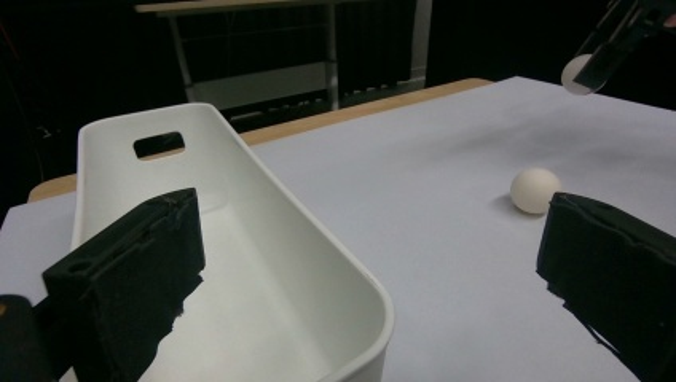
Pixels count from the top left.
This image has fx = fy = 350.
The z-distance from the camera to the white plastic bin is 23.7 centimetres.
